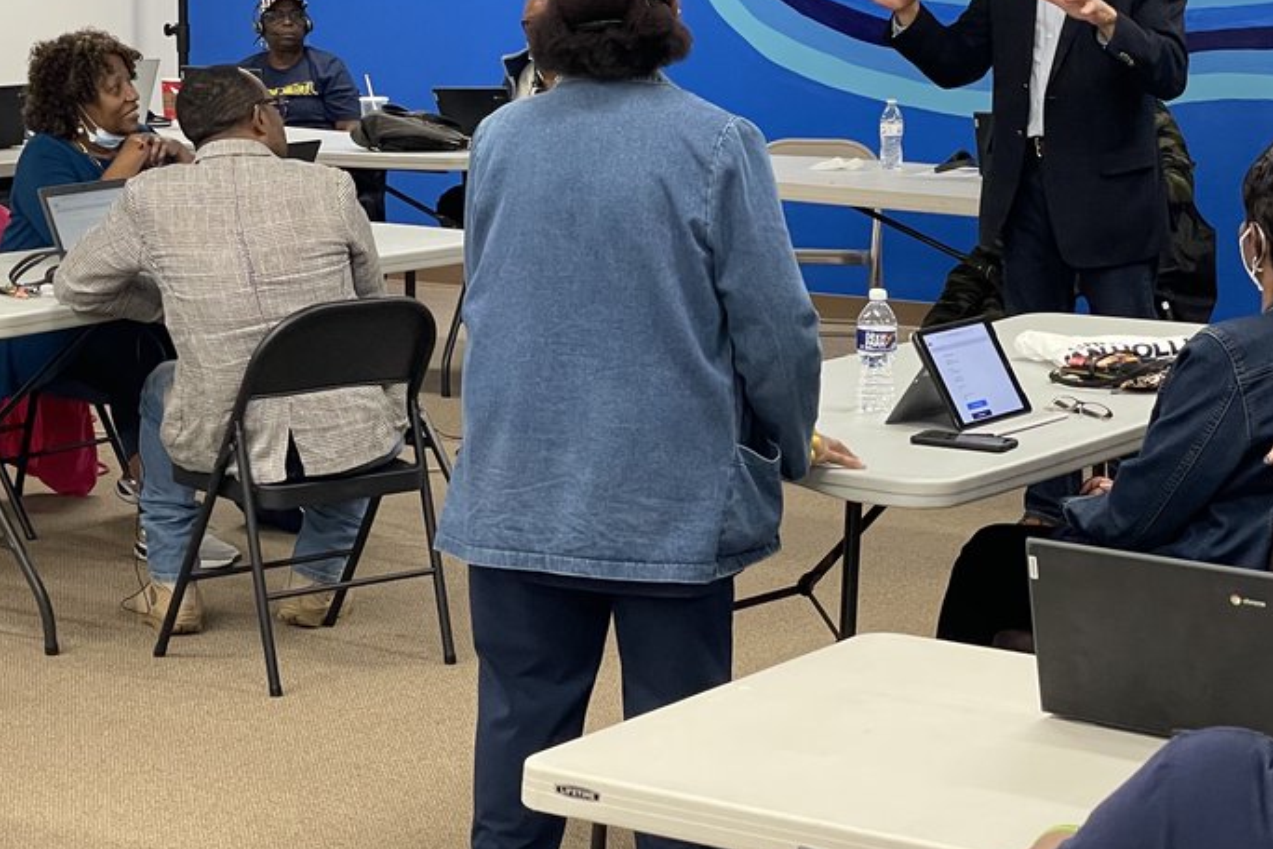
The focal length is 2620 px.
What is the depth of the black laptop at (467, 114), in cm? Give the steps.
Edge pixels: (434, 103), (511, 100)
Actual size: about 26.2 cm
Size in the image = sqrt((511 - 434)^2 + (103 - 100)^2) = 77 px
Distance from the camera = focal length * actual size / size in the image = 2620 * 26.2 / 77 = 891.5 cm
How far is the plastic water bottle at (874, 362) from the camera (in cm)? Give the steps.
Edge pixels: (877, 286), (877, 421)
Actual size: about 23.9 cm
Size in the image = 421 - 286 = 135 px
Distance from the camera = focal length * actual size / size in the image = 2620 * 23.9 / 135 = 463.8 cm
